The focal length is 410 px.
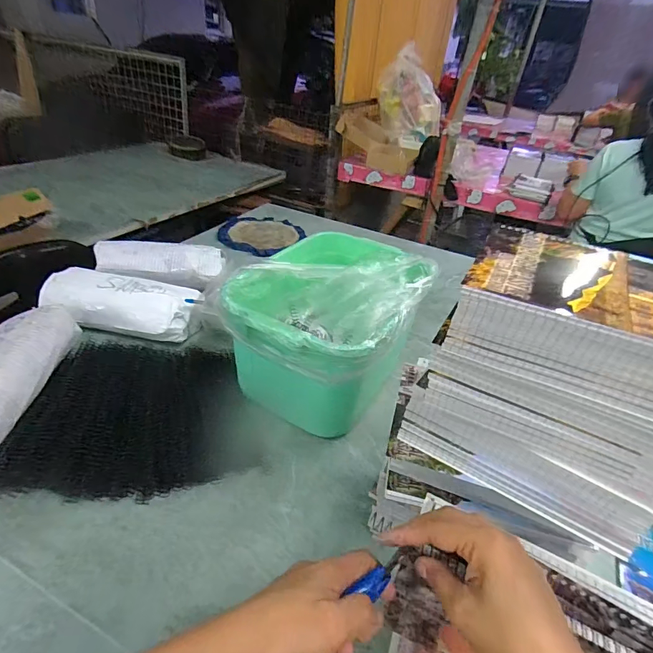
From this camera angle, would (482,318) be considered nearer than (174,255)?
Yes

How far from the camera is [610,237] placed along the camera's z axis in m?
1.66

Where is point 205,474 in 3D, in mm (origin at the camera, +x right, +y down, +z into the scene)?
(-162, 197, 541)

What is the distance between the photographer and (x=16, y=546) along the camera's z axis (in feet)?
1.44

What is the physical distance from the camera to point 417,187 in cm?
216.6

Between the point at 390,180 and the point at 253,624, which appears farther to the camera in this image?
the point at 390,180

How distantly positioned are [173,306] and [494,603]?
0.64m

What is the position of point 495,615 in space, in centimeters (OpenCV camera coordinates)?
(9.7, 16.6, 23.3)

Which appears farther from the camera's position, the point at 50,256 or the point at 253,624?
the point at 50,256

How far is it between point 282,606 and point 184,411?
378 millimetres

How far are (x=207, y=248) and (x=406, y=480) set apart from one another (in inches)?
26.99

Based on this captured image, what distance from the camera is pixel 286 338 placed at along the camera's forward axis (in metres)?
0.49

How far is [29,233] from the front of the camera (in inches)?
52.45

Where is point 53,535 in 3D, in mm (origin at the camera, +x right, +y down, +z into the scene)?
(-301, 230, 448)

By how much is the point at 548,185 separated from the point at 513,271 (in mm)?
2032

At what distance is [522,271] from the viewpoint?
0.32 metres

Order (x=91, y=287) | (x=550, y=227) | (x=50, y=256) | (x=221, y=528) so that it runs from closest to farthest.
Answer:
(x=221, y=528) < (x=91, y=287) < (x=50, y=256) < (x=550, y=227)

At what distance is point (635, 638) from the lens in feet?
0.92

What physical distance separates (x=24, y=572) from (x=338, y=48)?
2733 millimetres

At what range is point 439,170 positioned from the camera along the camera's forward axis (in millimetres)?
2011

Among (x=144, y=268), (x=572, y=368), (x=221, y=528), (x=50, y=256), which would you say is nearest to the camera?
(x=572, y=368)

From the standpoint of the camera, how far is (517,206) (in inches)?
77.45

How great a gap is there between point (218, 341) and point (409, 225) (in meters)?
1.78
